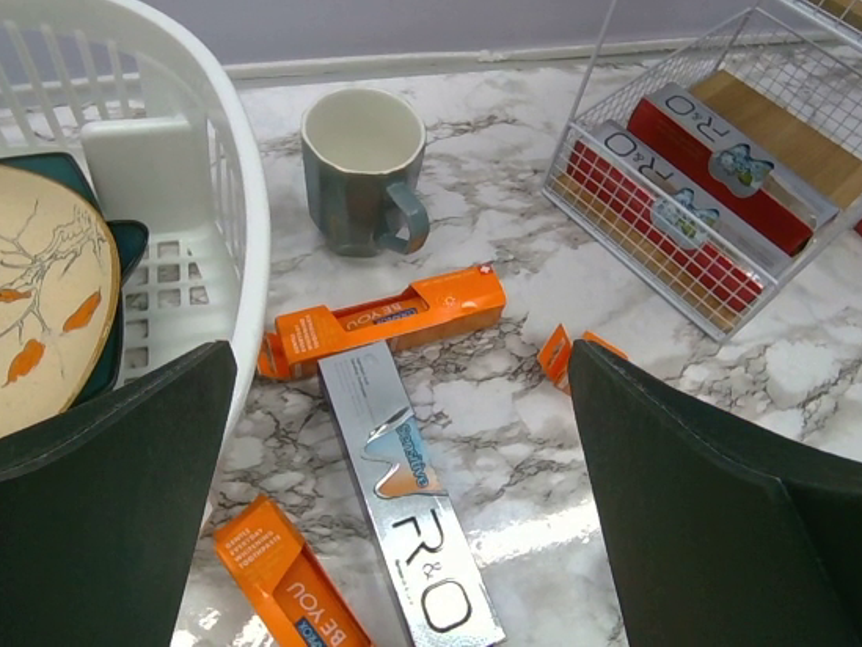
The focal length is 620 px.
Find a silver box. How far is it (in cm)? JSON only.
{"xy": [437, 580], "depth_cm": 33.1}
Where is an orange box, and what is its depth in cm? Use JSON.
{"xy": [262, 548], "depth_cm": 33.4}
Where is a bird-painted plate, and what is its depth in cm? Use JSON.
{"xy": [18, 274], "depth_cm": 36.4}
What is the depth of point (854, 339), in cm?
50.2
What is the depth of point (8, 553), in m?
0.070
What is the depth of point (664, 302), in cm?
50.0
